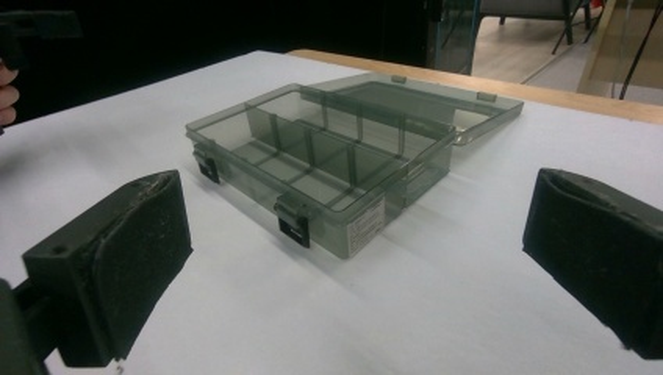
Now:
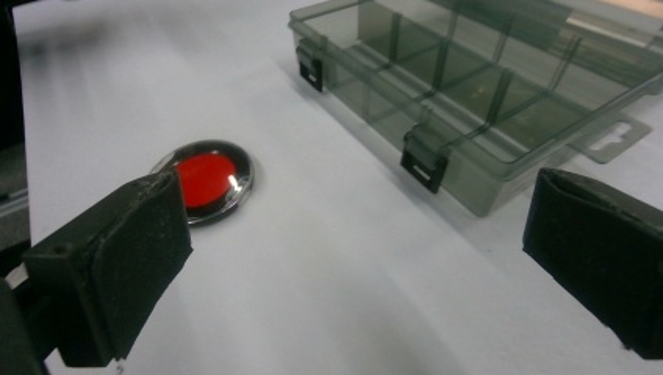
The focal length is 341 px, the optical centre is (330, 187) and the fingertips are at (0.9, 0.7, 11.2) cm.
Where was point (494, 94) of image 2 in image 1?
[348, 164]
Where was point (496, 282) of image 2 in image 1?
[357, 308]
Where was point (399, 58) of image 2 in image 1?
[283, 147]
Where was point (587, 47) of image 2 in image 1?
[410, 118]
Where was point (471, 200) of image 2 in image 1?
[335, 247]
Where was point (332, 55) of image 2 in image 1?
[219, 154]
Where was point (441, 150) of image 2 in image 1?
[299, 212]
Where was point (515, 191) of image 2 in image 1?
[368, 232]
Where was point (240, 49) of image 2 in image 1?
[150, 159]
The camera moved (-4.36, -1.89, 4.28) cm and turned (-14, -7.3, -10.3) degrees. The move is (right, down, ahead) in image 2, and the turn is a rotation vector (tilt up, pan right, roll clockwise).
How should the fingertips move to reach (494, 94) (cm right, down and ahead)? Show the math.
Match in image 1: (348, 164)
Lens distortion: small
With the camera's turn undone = (348, 164) rotated by (14, 7.3, 10.3) degrees = (406, 84)
Parallax in x = 406 − 494 = -88 px
Pixels from centre = 406 − 330 = 76 px
Depth = (focal length × move right − pixels from centre × move ahead) ÷ parallax = (341 × (-4.36) − 76 × 4.28) ÷ (-88) = (-1486.76 − 325.28) ÷ (-88) = -1812.04 ÷ (-88) = 20.6 cm
Right of the camera = (x − centre x) × depth ÷ focal length = (494 − 330) × 20.6 ÷ 341 = 9.9 cm
Down from the camera = (y − centre y) × depth ÷ focal length = (94 − 187) × 20.6 ÷ 341 = -5.6 cm
From the fingertips = (right, down, depth) − fingertips = (9.9, -5.6, 20.6) − (0.9, 0.7, 11.2) = (9.0, -6.3, 9.4) cm
Would the fingertips close on that exact spot? no
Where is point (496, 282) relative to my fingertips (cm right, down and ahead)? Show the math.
Match in image 1: (357, 308)
Lens distortion: small
With the camera's turn undone = (357, 308) rotated by (14, 7.3, 10.3) degrees = (385, 228)
Parallax in x = 385 − 496 = -111 px
Pixels from centre = 385 − 330 = 55 px
Depth = (focal length × move right − pixels from centre × move ahead) ÷ parallax = (341 × (-4.36) − 55 × 4.28) ÷ (-111) = (-1486.76 − 235.4) ÷ (-111) = -1722.16 ÷ (-111) = 15.5 cm
Right of the camera = (x − centre x) × depth ÷ focal length = (496 − 330) × 15.5 ÷ 341 = 7.5 cm
Down from the camera = (y − centre y) × depth ÷ focal length = (282 − 187) × 15.5 ÷ 341 = 4.3 cm
From the fingertips = (right, down, depth) − fingertips = (7.5, 4.3, 15.5) − (0.9, 0.7, 11.2) = (6.6, 3.6, 4.3) cm
Would the fingertips close on that exact spot? no
